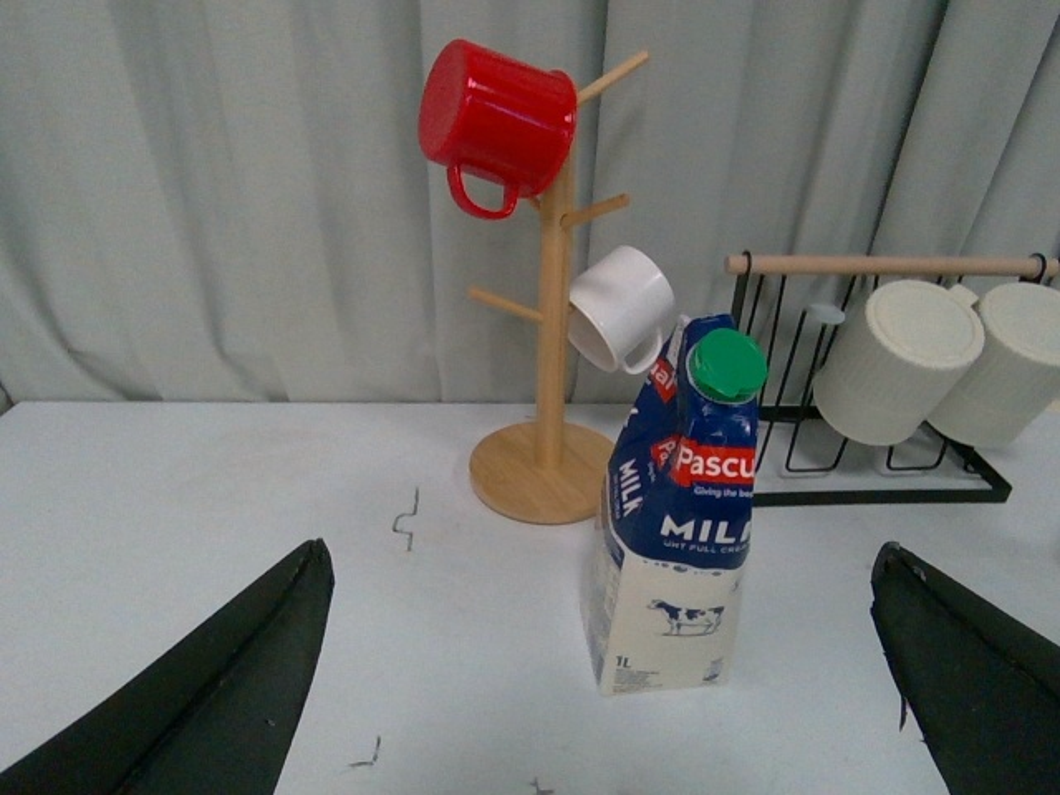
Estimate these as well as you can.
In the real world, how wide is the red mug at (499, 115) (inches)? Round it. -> 3
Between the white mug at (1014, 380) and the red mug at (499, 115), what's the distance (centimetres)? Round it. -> 37
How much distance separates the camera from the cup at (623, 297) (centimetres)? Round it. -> 46
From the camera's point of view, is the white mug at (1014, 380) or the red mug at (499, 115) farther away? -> white mug
